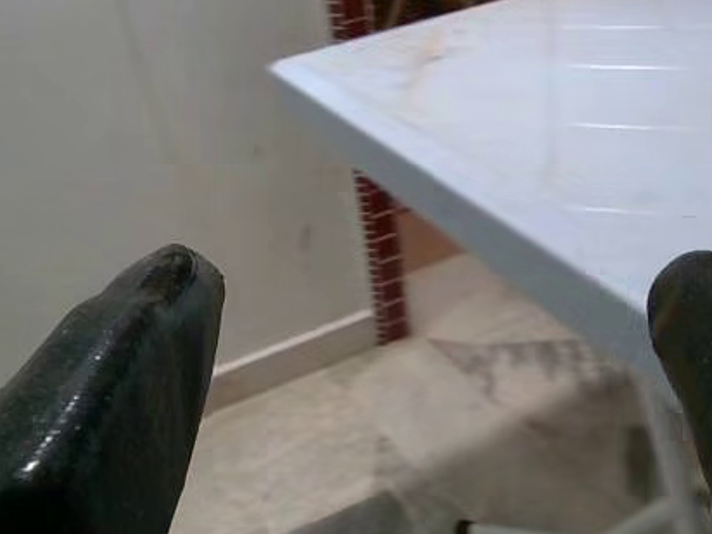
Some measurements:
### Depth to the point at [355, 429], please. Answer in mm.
1205

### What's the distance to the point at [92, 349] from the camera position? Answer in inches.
2.8

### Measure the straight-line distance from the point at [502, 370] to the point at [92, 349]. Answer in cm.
124.6

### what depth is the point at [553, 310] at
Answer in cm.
36.4

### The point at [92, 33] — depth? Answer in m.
0.960

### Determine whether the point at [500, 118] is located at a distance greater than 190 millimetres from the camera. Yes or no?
yes

